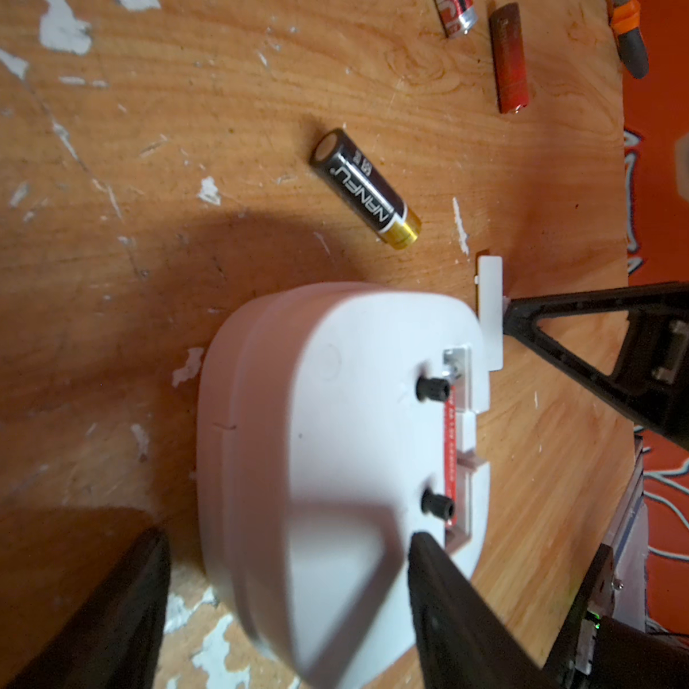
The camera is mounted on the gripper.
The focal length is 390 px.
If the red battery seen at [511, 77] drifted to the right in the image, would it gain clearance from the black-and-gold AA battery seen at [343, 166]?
Yes
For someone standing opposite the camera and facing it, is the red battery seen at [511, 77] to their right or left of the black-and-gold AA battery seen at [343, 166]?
Left
